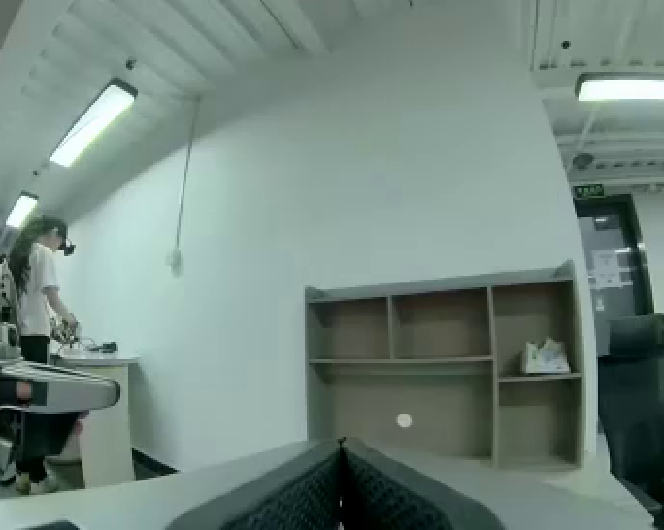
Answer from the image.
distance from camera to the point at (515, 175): 1.0 m
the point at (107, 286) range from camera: 2.1 m
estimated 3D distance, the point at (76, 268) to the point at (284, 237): 2.7 m
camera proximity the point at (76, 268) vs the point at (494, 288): the point at (494, 288)
